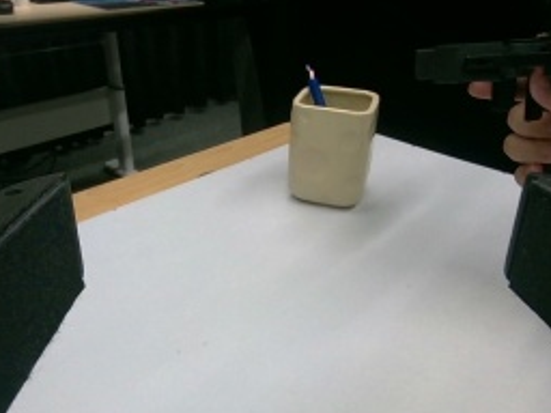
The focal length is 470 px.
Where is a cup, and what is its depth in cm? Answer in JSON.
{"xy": [332, 138], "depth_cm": 45.6}
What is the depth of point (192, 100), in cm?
263.5
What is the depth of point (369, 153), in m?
0.477
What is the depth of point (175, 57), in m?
2.443
